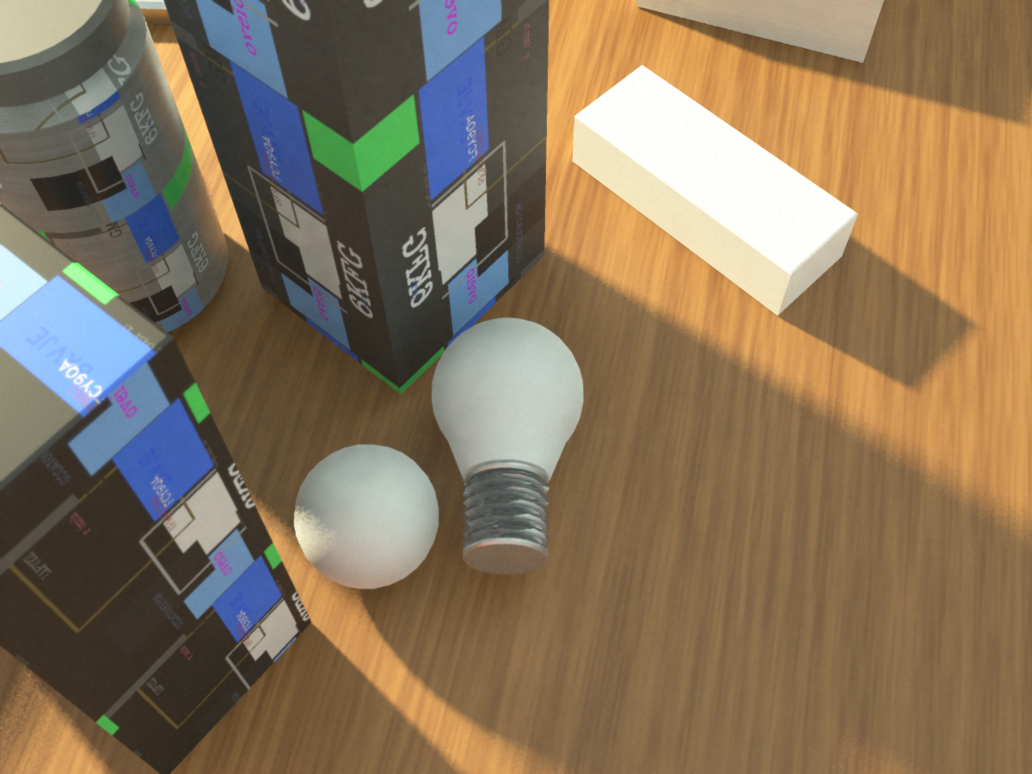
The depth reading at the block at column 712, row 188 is 404 mm.
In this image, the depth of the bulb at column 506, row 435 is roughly 341 mm.
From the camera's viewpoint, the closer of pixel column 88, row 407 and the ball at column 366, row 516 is pixel column 88, row 407.
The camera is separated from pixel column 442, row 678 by 344 mm.
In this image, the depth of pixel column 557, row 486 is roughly 375 mm.
